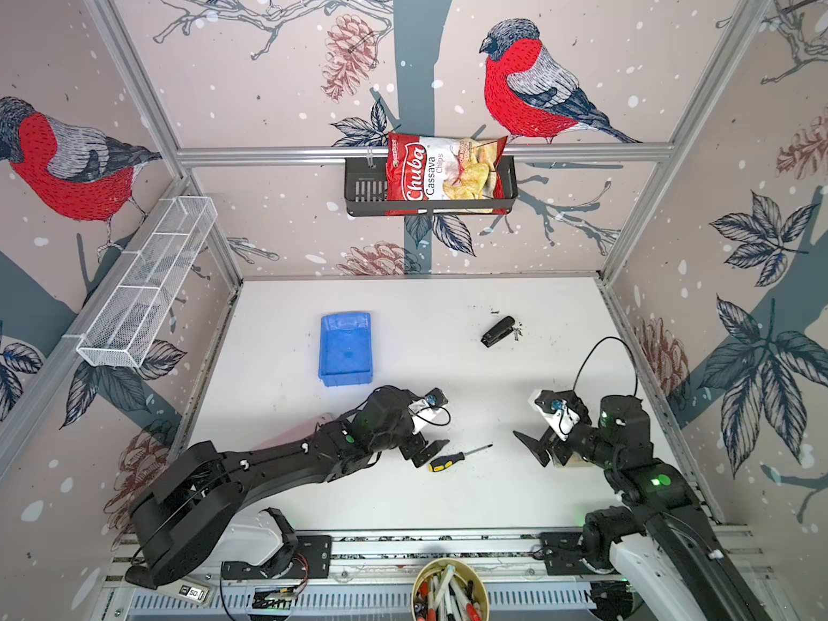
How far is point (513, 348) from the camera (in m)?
1.065
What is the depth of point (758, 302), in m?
0.732
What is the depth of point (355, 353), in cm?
104.7
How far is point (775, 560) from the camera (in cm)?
74.3
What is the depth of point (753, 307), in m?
0.743
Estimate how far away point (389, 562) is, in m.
0.752
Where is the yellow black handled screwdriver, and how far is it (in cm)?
(444, 462), 84.4 cm
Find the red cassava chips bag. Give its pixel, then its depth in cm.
(427, 174), 89.3 cm
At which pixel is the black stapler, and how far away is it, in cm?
(503, 328), 106.0 cm
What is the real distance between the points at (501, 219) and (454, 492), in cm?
74.3
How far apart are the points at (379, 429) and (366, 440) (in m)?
0.027
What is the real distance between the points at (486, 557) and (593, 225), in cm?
91.7
